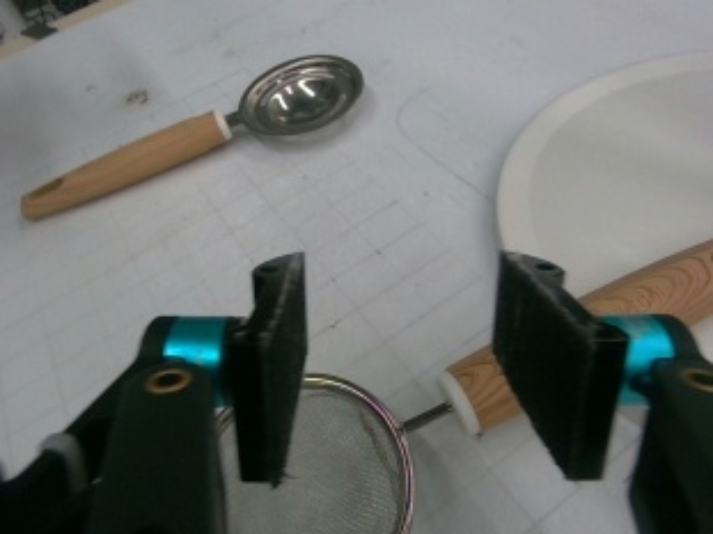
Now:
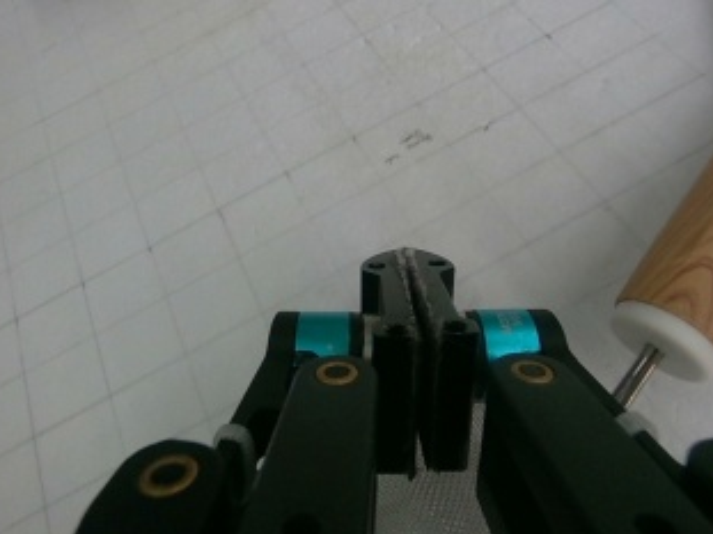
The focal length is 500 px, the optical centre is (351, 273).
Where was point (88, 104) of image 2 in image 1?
[31, 320]
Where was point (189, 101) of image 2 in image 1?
[113, 315]
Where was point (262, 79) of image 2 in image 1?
[171, 293]
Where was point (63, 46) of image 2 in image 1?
[14, 271]
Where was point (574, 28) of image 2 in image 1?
[396, 245]
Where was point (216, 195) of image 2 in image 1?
hidden
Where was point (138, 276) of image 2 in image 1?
hidden
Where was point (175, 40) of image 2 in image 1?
[105, 263]
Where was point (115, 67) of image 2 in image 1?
[56, 287]
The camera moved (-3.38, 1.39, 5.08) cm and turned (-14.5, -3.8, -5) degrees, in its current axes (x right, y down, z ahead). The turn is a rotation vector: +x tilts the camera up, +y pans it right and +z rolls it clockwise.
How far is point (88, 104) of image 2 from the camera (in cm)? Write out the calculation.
In image 1: (31, 320)
Lens distortion: small
Without the rotation = (31, 320) rotated by (14.5, 3.8, 5) degrees = (74, 167)
Disparity in y = 167 - 104 = 63 px
Pixels from centre = 167 - 273 = -106 px
Depth = (focal length * move down - pixels from centre * move ahead) / disparity = (500 * 1.39 - (-106) * 5.08) / 63 = (695 - (-538.48)) / 63 = 1233.48 / 63 = 19.6 cm
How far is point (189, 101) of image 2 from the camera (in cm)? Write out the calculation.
In image 1: (113, 315)
Lens distortion: small
Without the rotation = (113, 315) rotated by (14.5, 3.8, 5) degrees = (152, 169)
Disparity in y = 169 - 101 = 68 px
Pixels from centre = 169 - 273 = -104 px
Depth = (focal length * move down - pixels from centre * move ahead) / disparity = (500 * 1.39 - (-104) * 5.08) / 68 = (695 - (-528.32)) / 68 = 1223.32 / 68 = 18.0 cm
